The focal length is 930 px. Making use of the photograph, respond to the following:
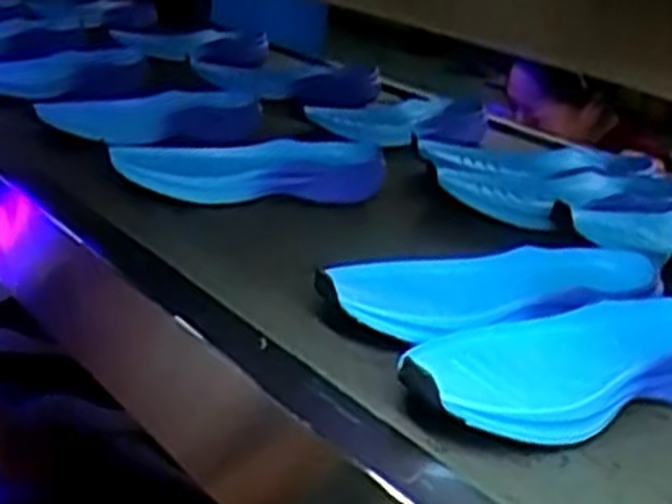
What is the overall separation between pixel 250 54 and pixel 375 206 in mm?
754

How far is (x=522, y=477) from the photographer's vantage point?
48.3 cm

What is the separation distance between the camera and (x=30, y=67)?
3.748 ft

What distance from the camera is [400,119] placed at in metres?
1.167

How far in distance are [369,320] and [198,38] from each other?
3.176 feet

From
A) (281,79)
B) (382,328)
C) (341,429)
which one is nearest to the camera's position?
(341,429)

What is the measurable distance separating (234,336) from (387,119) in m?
0.658

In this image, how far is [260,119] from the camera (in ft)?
3.568

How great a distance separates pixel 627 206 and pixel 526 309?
14.13 inches

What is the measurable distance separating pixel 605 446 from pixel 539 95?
1181mm

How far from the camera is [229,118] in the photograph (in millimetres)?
1056

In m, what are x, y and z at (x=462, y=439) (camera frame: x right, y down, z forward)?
(0.068, 0.101, 0.504)

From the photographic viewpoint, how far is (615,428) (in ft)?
1.766

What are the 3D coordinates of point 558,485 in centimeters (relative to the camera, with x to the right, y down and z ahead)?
(11.3, 11.9, 47.9)

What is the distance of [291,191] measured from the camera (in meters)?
0.833

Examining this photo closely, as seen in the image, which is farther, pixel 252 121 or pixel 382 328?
pixel 252 121

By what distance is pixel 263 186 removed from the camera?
82.3cm

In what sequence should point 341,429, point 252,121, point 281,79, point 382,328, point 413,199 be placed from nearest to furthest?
point 341,429
point 382,328
point 413,199
point 252,121
point 281,79

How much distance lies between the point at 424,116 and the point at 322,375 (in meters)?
0.707

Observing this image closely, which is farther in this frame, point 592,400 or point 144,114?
point 144,114

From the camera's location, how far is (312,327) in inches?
23.49

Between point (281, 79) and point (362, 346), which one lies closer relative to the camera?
point (362, 346)

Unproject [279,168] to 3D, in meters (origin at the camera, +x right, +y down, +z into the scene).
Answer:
(-0.051, -0.075, 0.831)
